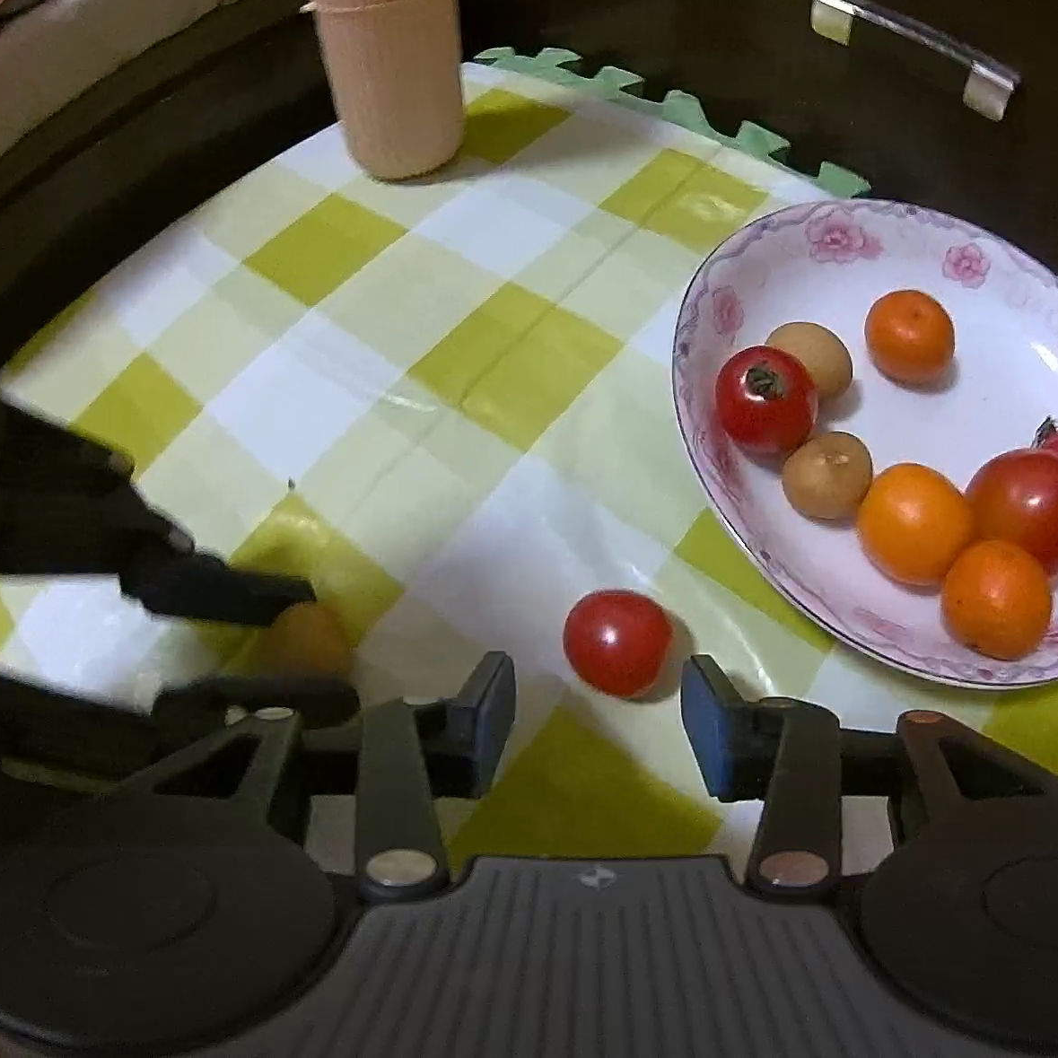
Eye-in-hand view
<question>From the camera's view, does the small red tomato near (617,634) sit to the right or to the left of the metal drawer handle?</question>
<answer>left</answer>
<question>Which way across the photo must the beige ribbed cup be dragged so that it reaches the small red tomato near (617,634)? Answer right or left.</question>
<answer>right</answer>
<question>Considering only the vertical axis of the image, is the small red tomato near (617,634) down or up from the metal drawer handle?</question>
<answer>down</answer>
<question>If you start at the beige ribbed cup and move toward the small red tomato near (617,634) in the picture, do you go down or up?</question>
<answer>down</answer>
